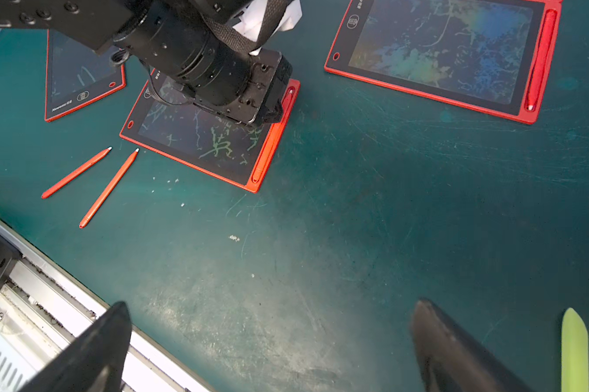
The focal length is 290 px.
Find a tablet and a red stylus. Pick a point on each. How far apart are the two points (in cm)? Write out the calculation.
Tablet: pixel (81, 75), depth ≈ 48.0 cm
Red stylus: pixel (96, 158), depth ≈ 41.6 cm
Difference in the image plane ≈ 14.0 cm
Depth difference = 48.0 - 41.6 = 6.4 cm
Straight-line distance = √(difference in the image plane² + depth difference²) = √(14.0² + 6.4²) = 15.4 cm
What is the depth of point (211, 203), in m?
0.35
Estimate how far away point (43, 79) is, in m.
0.50
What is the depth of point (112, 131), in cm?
42.7
